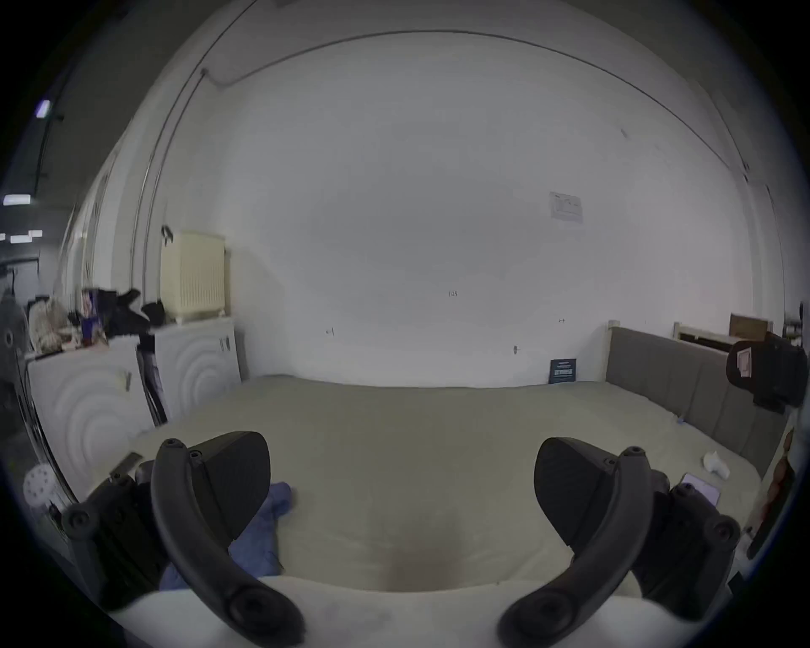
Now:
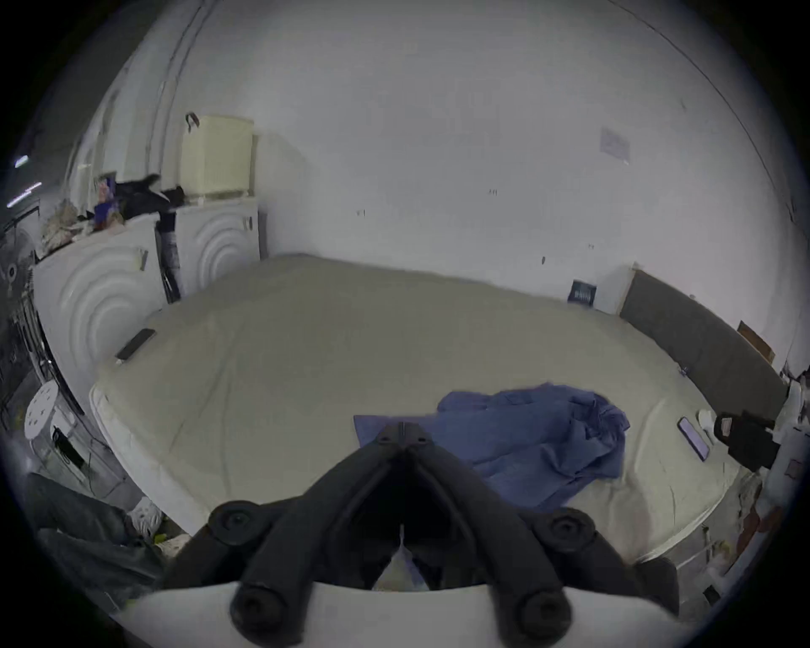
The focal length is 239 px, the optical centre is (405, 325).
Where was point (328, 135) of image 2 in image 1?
[292, 254]
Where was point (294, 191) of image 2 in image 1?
[267, 311]
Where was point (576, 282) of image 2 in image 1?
[554, 362]
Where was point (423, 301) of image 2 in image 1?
[392, 425]
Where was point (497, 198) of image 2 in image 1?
[458, 300]
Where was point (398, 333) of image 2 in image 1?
[361, 471]
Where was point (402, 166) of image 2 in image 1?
[363, 282]
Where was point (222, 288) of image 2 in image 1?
[202, 415]
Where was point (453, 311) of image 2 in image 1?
[421, 434]
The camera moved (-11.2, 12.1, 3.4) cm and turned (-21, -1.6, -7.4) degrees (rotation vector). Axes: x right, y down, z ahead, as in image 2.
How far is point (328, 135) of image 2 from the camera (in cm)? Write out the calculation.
Same point in image 1: (292, 254)
Lens distortion: too large to triangulate
Depth ≈ 96.2 cm
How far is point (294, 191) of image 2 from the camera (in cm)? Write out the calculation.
Same point in image 1: (267, 311)
Lens distortion: too large to triangulate
Depth ≈ 112.5 cm
